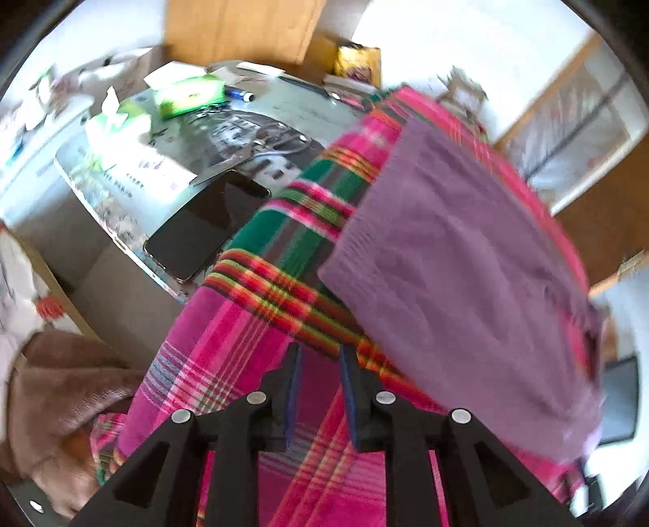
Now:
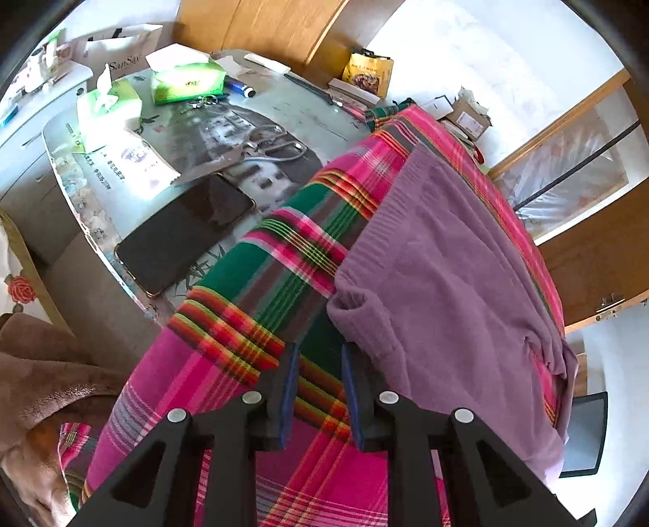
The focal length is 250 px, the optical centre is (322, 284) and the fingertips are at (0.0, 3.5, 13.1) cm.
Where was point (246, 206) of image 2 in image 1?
[262, 194]
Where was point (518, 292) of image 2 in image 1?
[530, 243]
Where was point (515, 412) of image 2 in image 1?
[544, 362]
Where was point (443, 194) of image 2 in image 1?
[441, 158]
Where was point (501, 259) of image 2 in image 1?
[508, 213]
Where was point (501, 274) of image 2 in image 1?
[511, 226]
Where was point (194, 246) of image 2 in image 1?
[218, 235]
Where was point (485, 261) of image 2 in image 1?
[492, 215]
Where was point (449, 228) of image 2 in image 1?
[451, 185]
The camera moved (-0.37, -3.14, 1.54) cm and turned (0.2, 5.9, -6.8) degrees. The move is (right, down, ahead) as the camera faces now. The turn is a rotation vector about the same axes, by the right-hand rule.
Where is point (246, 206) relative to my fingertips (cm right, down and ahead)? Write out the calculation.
In image 1: (262, 194)
Lens distortion: small
With the camera's turn undone = (262, 194) rotated by (-0.2, -5.9, 6.8) degrees = (246, 184)
Disparity in y = 184 - 206 = -22 px
Pixels from centre = 184 - 284 = -100 px
Depth = (focal length * move down - pixels from centre * move ahead) / disparity = (250 * (-3.14) - (-100) * 1.54) / (-22) = (-785 - (-154)) / (-22) = -631 / (-22) = 28.7 cm
Right of the camera: about -9.3 cm
Down from the camera: about -9.6 cm
From the fingertips = (right, down, depth) - fingertips = (-9.3, -9.6, 28.7) - (0.0, 3.5, 13.1) = (-9.3, -13.1, 15.6) cm
Would closing now pinch that exact spot? no
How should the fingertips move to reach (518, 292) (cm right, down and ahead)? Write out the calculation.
In image 1: (530, 243)
Lens distortion: too large to triangulate
Depth: about 23.1 cm
Right of the camera: about 23.5 cm
Down from the camera: about 0.9 cm
From the fingertips = (right, down, depth) - fingertips = (23.5, 0.9, 23.1) - (0.0, 3.5, 13.1) = (23.5, -2.6, 10.0) cm
Would closing now pinch that exact spot? no
